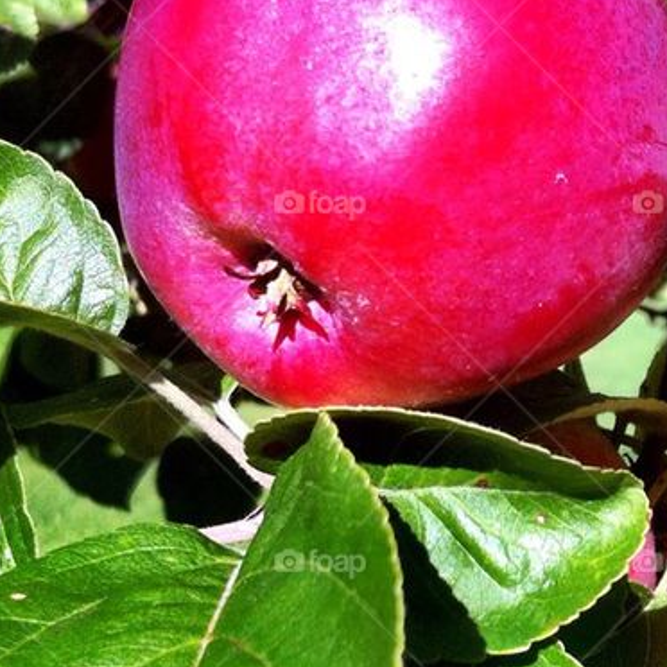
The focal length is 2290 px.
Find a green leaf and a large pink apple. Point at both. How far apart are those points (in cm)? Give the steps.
Green leaf: pixel (486, 528), depth ≈ 31.4 cm
Large pink apple: pixel (397, 113), depth ≈ 29.5 cm
Offset in the image plane ≈ 5.6 cm
Depth offset = 31.4 - 29.5 = 1.9 cm
Straight-line distance = √(offset in the image plane² + depth offset²) = √(5.6² + 1.9²) = 5.9 cm
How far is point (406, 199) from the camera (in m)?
0.297
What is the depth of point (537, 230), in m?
0.304
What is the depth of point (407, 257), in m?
0.300
